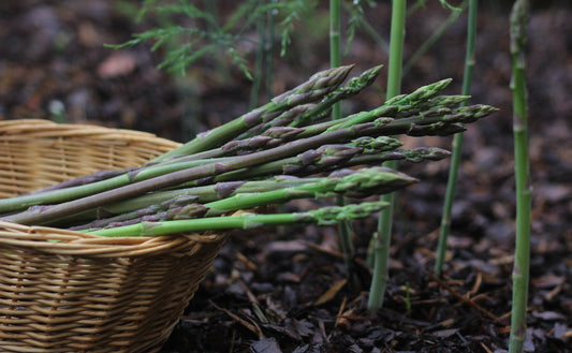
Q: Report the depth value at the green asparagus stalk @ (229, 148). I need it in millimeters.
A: Approximately 419 mm.
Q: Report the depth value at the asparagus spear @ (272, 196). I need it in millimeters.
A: Approximately 366 mm.
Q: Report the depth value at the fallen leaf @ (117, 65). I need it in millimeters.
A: Approximately 817 mm.
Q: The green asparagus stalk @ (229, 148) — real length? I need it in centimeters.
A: around 24 cm
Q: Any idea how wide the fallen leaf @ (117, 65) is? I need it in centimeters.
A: Somewhere near 2 cm.
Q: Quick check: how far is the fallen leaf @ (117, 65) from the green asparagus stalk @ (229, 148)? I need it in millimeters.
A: 433 mm or so.
